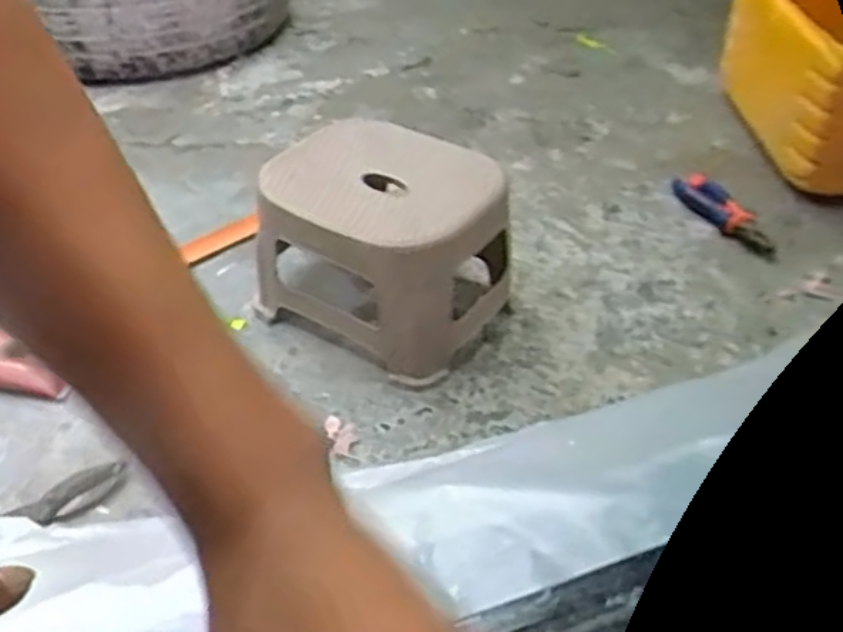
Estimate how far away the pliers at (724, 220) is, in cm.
121.7
